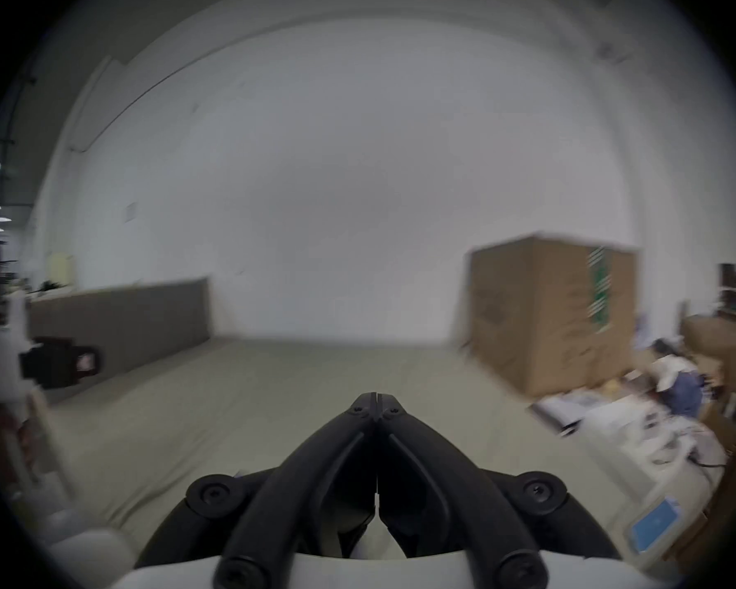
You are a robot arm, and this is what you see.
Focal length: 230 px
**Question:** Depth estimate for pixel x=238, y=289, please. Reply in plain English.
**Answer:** Measured from the camera, pixel x=238, y=289 is 126 cm away.

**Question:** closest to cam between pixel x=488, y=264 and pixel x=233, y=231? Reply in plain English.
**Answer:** Measured from the camera, the closer of pixel x=488, y=264 and pixel x=233, y=231 is pixel x=488, y=264.

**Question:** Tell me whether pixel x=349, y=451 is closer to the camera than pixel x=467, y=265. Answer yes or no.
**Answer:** Yes

